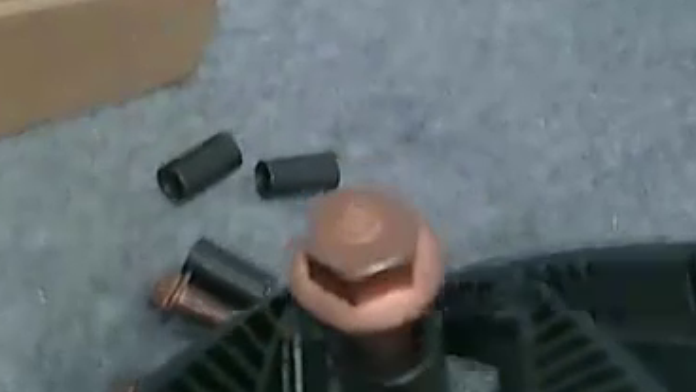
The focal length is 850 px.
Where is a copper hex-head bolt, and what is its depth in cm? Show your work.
Location: (369, 258)
Endpoints: (306, 239), (437, 290)
Size in pixels = sqrt((437 - 306)^2 + (290 - 239)^2) = 141 px
Real size ≈ 1.9 cm
Depth = focal length * real size / size in pixels = 850 * 1.9 / 141 = 11.5 cm
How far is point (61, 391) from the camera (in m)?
0.29
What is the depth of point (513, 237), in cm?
41.6
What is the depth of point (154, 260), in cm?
33.4
